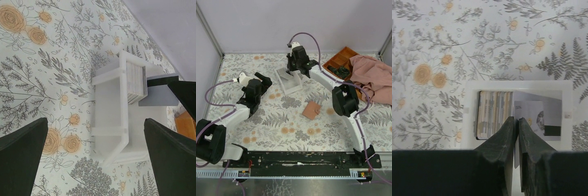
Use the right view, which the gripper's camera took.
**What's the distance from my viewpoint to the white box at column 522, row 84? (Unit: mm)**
~192 millimetres

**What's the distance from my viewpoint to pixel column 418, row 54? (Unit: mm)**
~358 millimetres

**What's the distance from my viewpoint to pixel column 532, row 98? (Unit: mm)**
~188 millimetres

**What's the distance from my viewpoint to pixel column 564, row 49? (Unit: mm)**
~248 millimetres

